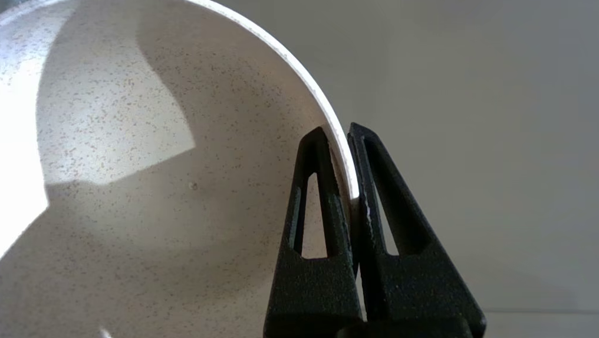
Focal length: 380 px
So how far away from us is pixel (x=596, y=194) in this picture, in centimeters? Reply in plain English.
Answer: The distance between the lens and pixel (x=596, y=194) is 20.3cm.
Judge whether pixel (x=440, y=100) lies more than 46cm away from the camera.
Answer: no
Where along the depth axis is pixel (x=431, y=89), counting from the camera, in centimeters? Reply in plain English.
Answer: Measured from the camera, pixel (x=431, y=89) is 19.9cm away.
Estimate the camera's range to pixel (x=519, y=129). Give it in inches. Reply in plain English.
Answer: The camera sees pixel (x=519, y=129) at a depth of 7.7in.
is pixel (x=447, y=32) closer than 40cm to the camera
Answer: yes
